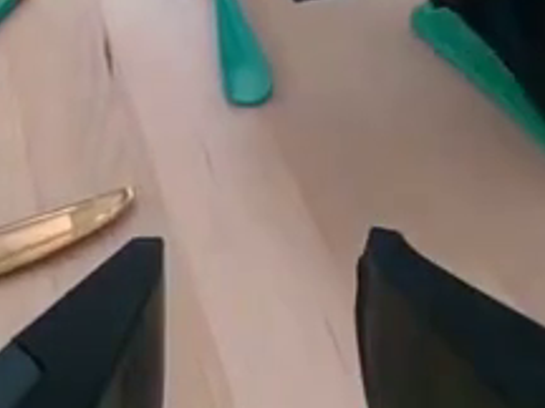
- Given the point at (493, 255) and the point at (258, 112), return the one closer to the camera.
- The point at (493, 255), I think.
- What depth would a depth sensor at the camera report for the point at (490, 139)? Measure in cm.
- I'd estimate 31.4 cm.
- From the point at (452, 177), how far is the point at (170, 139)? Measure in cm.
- Straight line: 10.7 cm.
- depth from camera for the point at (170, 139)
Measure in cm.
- Somewhere near 31.9 cm.
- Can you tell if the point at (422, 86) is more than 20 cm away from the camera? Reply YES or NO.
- YES
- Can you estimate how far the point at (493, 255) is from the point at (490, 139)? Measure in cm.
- My estimate is 5.2 cm.
